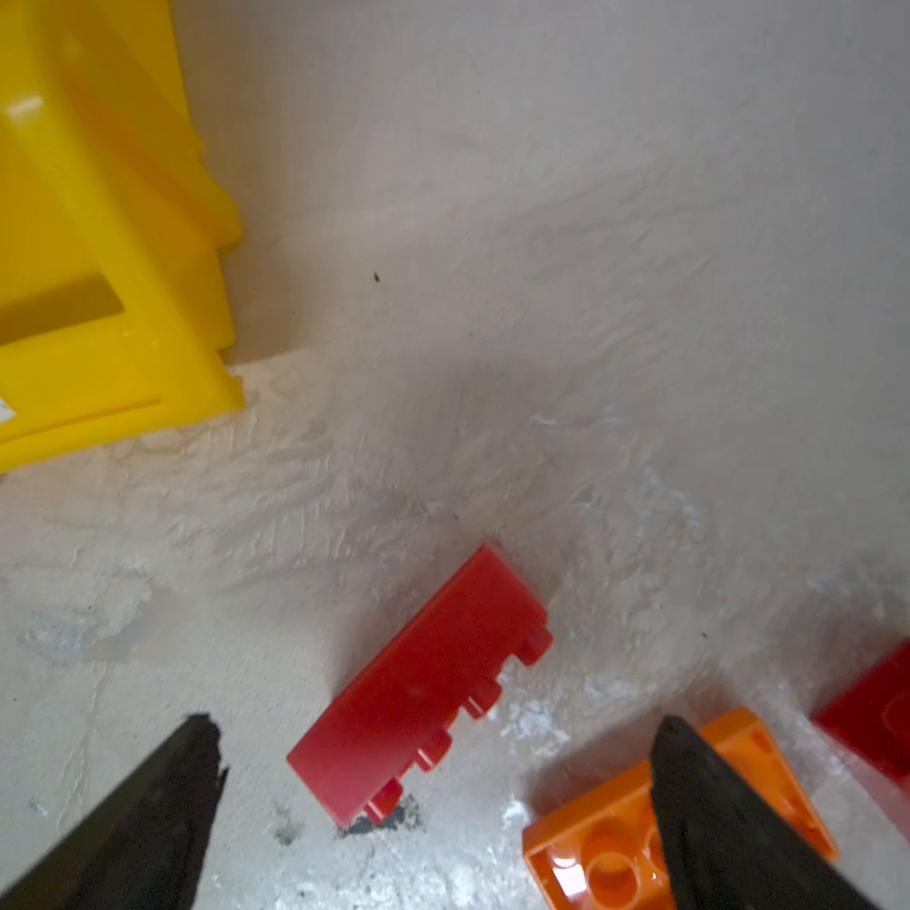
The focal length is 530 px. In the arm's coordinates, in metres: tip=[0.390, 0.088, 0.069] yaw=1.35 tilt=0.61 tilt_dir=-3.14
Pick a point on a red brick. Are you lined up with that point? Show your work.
Red brick: pixel (417, 695)
Where the gripper would land if it went straight down: (445, 718)
Offset right in the picture ≈ -0.006 m
Offset up in the picture ≈ 0.005 m
Picture right, in the arm's axes = (cos(yaw), sin(yaw)) = (cos(1.35), sin(1.35)) = (0.219, 0.976)
Picture up, in the arm's axes = (-sin(yaw), cos(yaw)) = (-0.976, 0.219)
Move = offset right × picture right + offset up × picture up = -0.006 × (0.219, 0.976) + 0.005 × (-0.976, 0.219) = (-0.006, -0.005) m
New position = tip + move = (0.390, 0.088) + (-0.006, -0.005) = (0.384, 0.083) m
Length of the move = √((-0.006)² + (-0.005)²) = 0.008 m
Lined up (within 0.02 m)? 0.008 < 0.02, so yes
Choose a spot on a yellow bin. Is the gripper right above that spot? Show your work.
Yellow bin: pixel (20, 437)
Where the gripper would land if it went straight down: (445, 718)
Offset right in the picture ≈ -0.102 m
Offset up in the picture ≈ 0.060 m
Picture right, in the arm's axes = (cos(yaw), sin(yaw)) = (cos(1.35), sin(1.35)) = (0.219, 0.976)
Picture up, in the arm's axes = (-sin(yaw), cos(yaw)) = (-0.976, 0.219)
Move = offset right × picture right + offset up × picture up = -0.102 × (0.219, 0.976) + 0.060 × (-0.976, 0.219) = (-0.081, -0.086) m
New position = tip + move = (0.390, 0.088) + (-0.081, -0.086) = (0.309, 0.002) m
Length of the move = √((-0.081)² + (-0.086)²) = 0.118 m
Lined up (within 0.02 m)? 0.118 ≥ 0.02, so no
